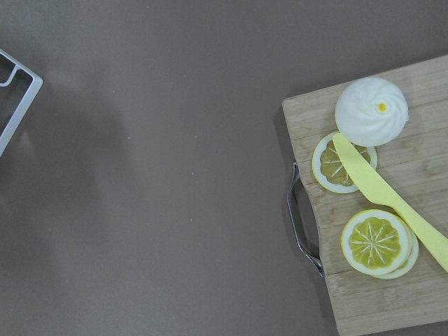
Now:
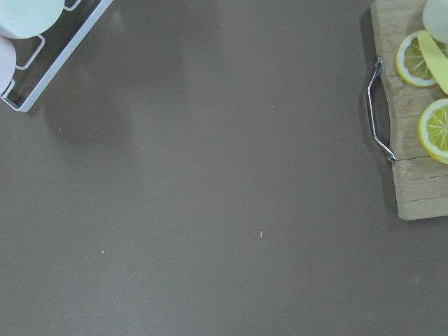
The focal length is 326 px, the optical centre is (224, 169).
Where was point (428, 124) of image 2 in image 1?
[351, 240]
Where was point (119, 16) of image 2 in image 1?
[27, 139]
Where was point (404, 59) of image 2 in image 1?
[321, 165]
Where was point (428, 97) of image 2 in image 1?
[352, 204]
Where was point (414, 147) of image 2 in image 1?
[342, 259]
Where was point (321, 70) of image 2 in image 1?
[237, 177]
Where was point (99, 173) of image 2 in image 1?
[28, 299]
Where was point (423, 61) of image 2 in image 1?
[341, 167]
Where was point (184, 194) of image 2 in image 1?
[112, 316]
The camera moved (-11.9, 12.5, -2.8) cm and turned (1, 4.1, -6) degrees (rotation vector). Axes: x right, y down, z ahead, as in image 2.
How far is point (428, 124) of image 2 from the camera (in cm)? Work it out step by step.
Match in image 1: (351, 240)
Lens distortion: small
With the camera's turn undone = (351, 240) rotated by (-1, -4.1, 6) degrees = (317, 256)
Disparity in y = 256 - 124 = 132 px
Pixels from centre = 256 - 169 = 87 px
Depth = (focal length × move down - pixels from centre × move ahead) / disparity = (326 × 12.5 - 87 × (-2.8)) / 132 = (4075 - (-243.6)) / 132 = 4318.6 / 132 = 32.7 cm
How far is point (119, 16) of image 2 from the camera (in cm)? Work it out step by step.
Match in image 1: (27, 139)
Lens distortion: small
With the camera's turn undone = (27, 139) rotated by (-1, -4.1, 6) degrees = (-2, 121)
Disparity in x = -2 - 119 = -121 px
Pixels from centre = -2 - 224 = -226 px
Depth = (focal length × move right - pixels from centre × move ahead) / disparity = (326 × (-11.9) - (-226) × (-2.8)) / (-121) = (-3879.4 - 632.8) / (-121) = -4512.2 / (-121) = 37.3 cm
